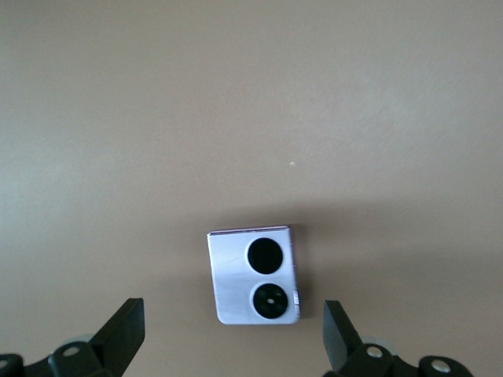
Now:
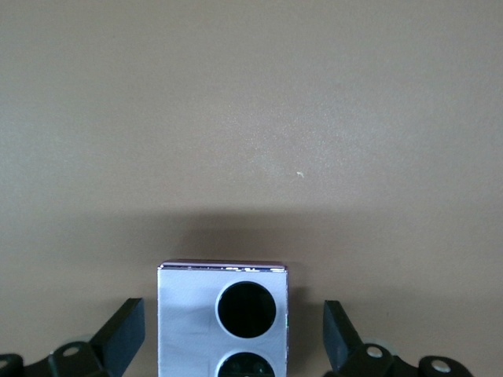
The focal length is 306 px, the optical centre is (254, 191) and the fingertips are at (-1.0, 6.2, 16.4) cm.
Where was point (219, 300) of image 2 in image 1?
[247, 251]
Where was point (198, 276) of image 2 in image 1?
[233, 237]
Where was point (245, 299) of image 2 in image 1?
[263, 249]
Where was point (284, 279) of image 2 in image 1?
[287, 233]
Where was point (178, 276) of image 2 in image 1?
[220, 238]
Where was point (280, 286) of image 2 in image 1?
[285, 238]
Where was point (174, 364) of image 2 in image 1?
[224, 294]
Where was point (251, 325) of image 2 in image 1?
[269, 265]
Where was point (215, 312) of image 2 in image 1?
[246, 259]
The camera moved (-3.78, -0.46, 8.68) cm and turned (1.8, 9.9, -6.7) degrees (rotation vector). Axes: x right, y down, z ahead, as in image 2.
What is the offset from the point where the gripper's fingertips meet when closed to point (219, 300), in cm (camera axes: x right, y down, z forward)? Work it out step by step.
Match in image 1: (247, 251)
Lens distortion: small
With the camera's turn undone = (247, 251) rotated by (-1.8, -9.9, 6.7) degrees = (185, 258)
Parallax in y = 258 - 300 = -42 px
Pixels from centre = 258 - 191 = 67 px
Depth = (focal length × move down - pixels from centre × move ahead) / parallax = (306 × (-0.46) - 67 × 8.68) / (-42) = (-140.76 - 581.56) / (-42) = -722.32 / (-42) = 17.2 cm
Right of the camera = (x - centre x) × depth / focal length = (219 - 254) × 17.2 / 306 = -2.0 cm
Down from the camera = (y - centre y) × depth / focal length = (300 - 191) × 17.2 / 306 = 6.1 cm
Offset = (right, down, depth) - fingertips = (-2.0, 6.1, 17.2) - (-1.0, 6.2, 16.4) = (-1.0, -0.1, 0.8) cm
Between the fingers? maybe
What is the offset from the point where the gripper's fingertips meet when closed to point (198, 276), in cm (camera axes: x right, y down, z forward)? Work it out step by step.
Match in image 1: (233, 237)
Lens distortion: small
With the camera's turn undone = (233, 237) rotated by (-1.8, -9.9, 6.7) degrees = (172, 242)
Parallax in y = 242 - 276 = -34 px
Pixels from centre = 242 - 191 = 51 px
Depth = (focal length × move down - pixels from centre × move ahead) / parallax = (306 × (-0.46) - 51 × 8.68) / (-34) = (-140.76 - 442.68) / (-34) = -583.44 / (-34) = 17.2 cm
Right of the camera = (x - centre x) × depth / focal length = (198 - 254) × 17.2 / 306 = -3.1 cm
Down from the camera = (y - centre y) × depth / focal length = (276 - 191) × 17.2 / 306 = 4.8 cm
Offset = (right, down, depth) - fingertips = (-3.1, 4.8, 17.2) - (-1.0, 6.2, 16.4) = (-2.1, -1.4, 0.8) cm
Between the fingers? maybe
